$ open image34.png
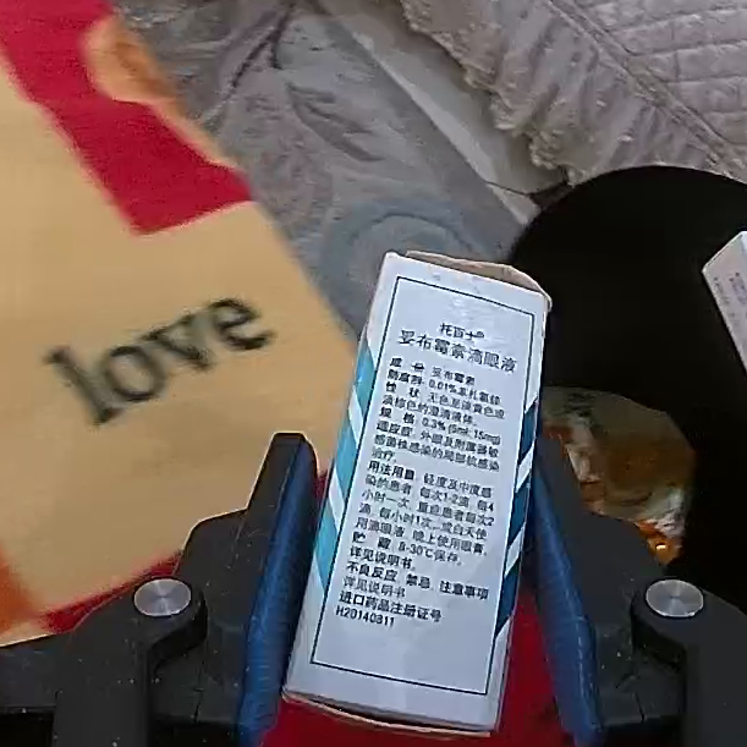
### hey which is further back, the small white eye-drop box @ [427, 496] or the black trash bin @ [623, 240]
The black trash bin

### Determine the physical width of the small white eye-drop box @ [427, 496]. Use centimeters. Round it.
About 3 cm

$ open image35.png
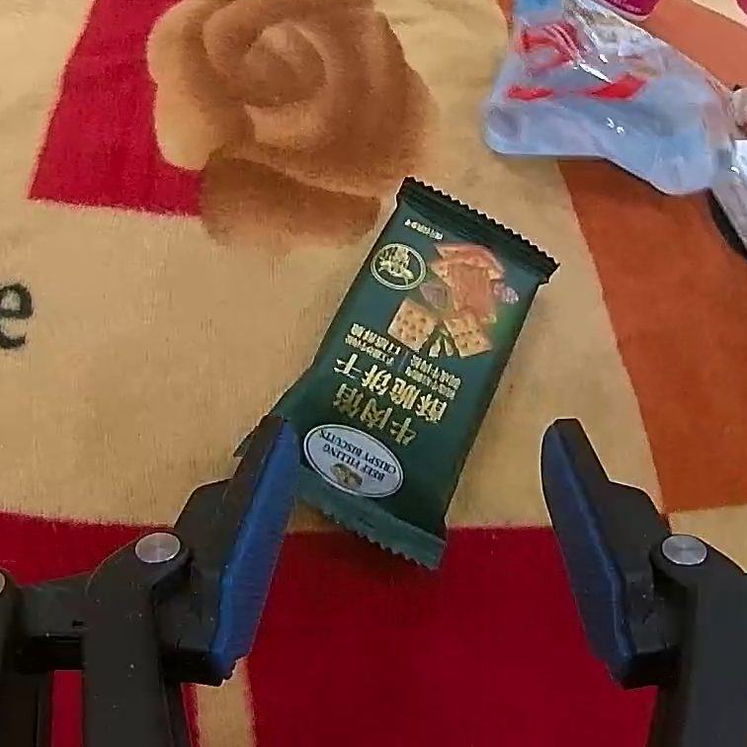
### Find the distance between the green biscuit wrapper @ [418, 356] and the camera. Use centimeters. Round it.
About 15 cm

